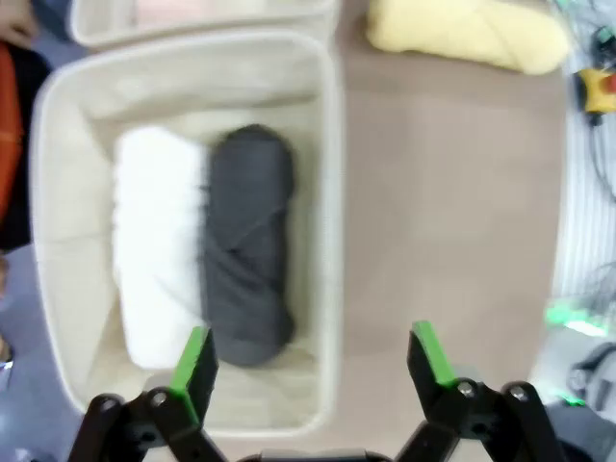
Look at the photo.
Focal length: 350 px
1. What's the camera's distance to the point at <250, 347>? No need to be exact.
29 cm.
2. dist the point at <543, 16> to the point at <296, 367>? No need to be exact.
45 cm.
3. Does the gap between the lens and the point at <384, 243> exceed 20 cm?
Yes.
